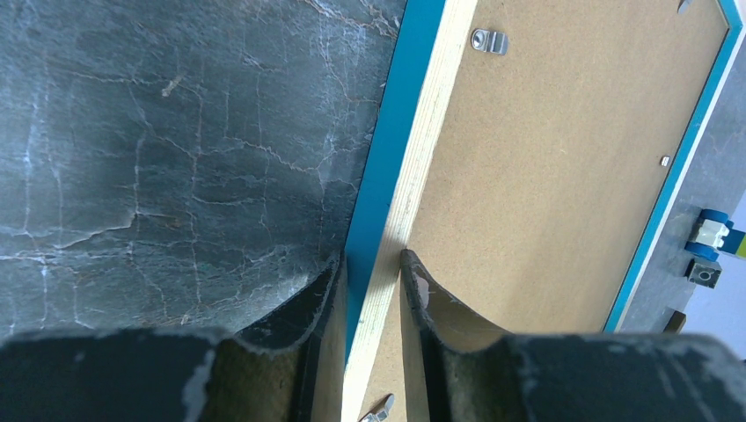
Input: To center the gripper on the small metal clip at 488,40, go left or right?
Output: Right.
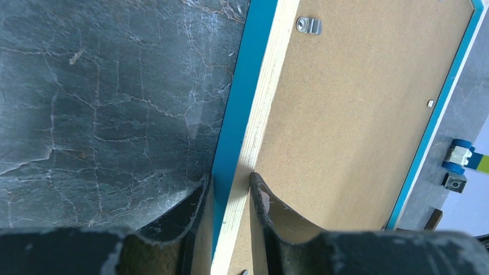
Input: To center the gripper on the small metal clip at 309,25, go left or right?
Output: Right.
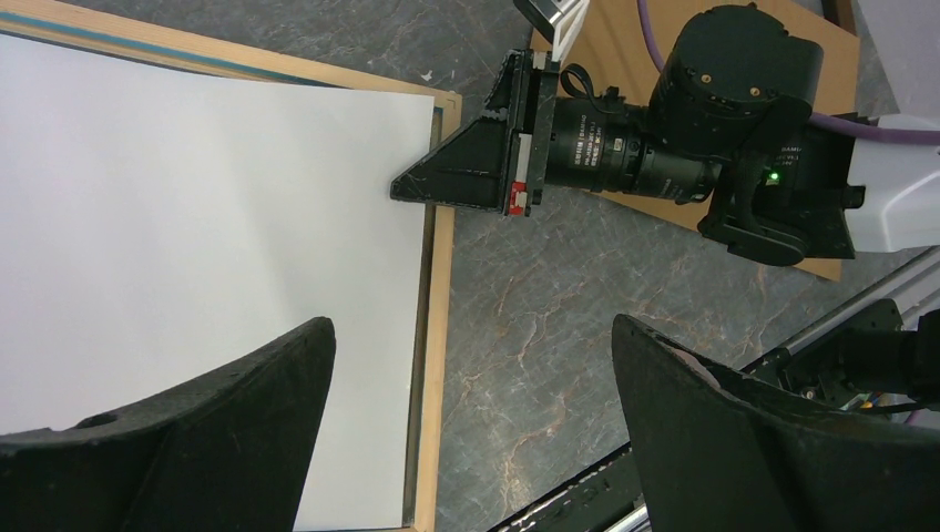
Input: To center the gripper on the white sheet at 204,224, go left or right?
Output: Left.
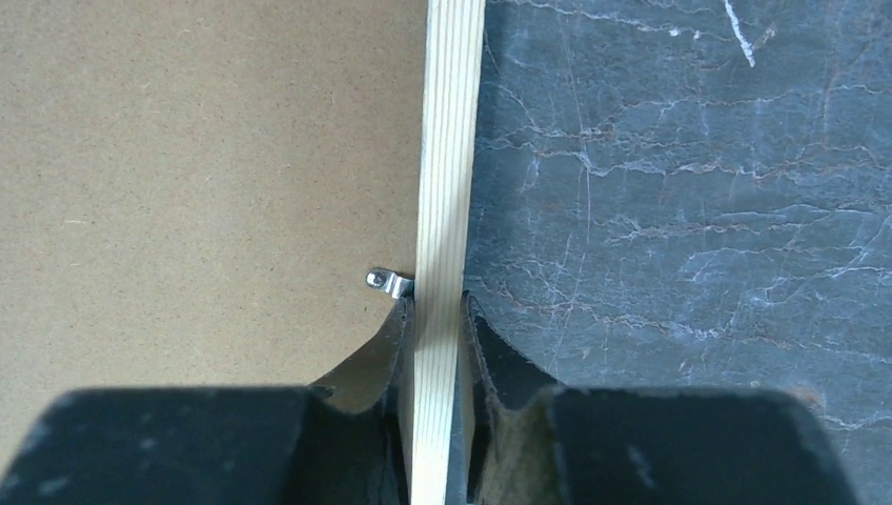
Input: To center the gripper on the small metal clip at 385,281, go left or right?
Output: Left.
